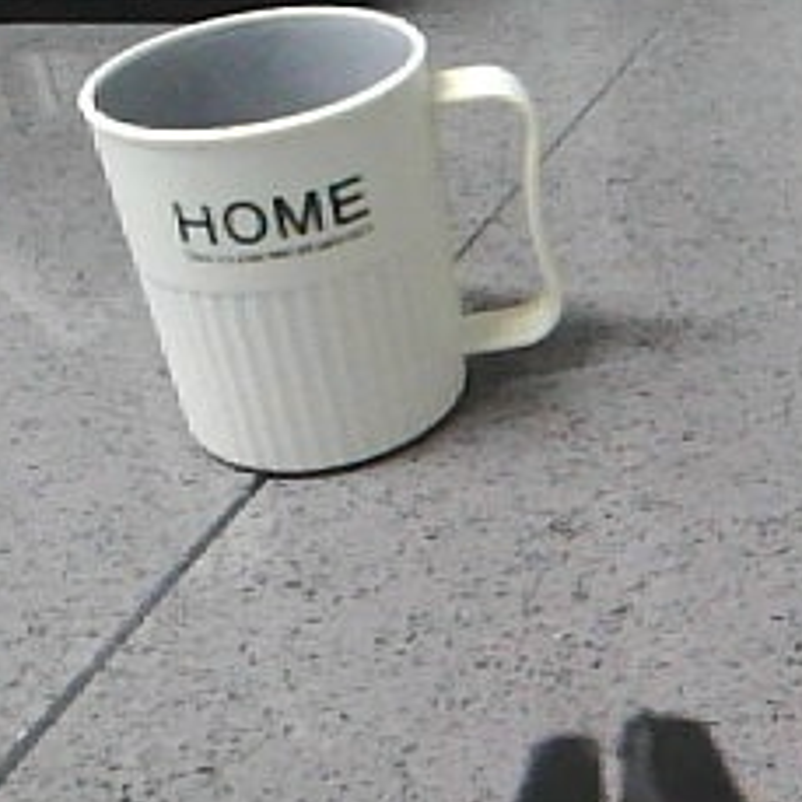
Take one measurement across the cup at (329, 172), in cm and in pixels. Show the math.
Actual size: about 11.5 cm
Opposite edges: (275, 11), (418, 436)
Apparent size = sqrt((418 - 275)^2 + (436 - 11)^2) = 448 px
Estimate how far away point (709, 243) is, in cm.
52.1
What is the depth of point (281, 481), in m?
0.436
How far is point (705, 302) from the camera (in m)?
0.489
